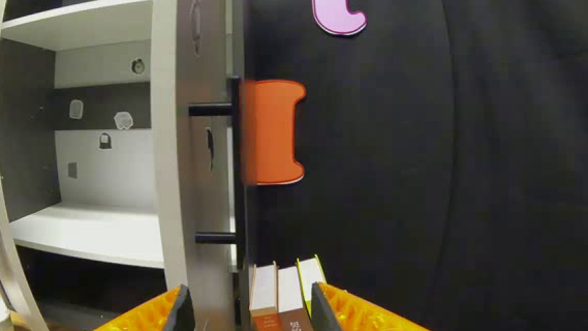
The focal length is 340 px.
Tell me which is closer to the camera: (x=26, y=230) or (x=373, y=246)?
(x=26, y=230)

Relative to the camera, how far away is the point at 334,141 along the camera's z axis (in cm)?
81.8

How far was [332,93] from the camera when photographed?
80.4cm

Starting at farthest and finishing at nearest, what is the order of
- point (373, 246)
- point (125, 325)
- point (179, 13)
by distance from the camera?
point (373, 246) > point (179, 13) > point (125, 325)

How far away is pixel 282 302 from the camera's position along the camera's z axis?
1.397ft

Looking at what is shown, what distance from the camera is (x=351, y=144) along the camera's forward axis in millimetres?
821

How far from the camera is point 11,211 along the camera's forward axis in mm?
501

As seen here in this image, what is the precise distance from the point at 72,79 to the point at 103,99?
0.338 ft

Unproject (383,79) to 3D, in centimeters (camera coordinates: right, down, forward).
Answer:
(23.8, -24.6, 80.8)

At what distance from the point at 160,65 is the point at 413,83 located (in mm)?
793

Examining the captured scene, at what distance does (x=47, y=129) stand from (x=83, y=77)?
0.557 feet

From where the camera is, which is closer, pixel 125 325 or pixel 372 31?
pixel 125 325

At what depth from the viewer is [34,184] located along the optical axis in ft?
1.893

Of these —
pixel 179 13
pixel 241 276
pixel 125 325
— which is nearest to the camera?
pixel 125 325

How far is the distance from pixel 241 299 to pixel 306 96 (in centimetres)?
56.0

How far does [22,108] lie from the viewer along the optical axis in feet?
1.681

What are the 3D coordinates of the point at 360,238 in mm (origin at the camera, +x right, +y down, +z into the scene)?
(179, 220, 851)

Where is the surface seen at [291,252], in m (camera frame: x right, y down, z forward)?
(0.000, 0.262, 0.848)

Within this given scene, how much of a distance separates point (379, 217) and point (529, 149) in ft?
1.410

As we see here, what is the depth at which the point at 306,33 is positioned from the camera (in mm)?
782

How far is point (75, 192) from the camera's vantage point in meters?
0.665

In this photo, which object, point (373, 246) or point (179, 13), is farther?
point (373, 246)

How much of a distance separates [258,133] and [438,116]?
0.482m
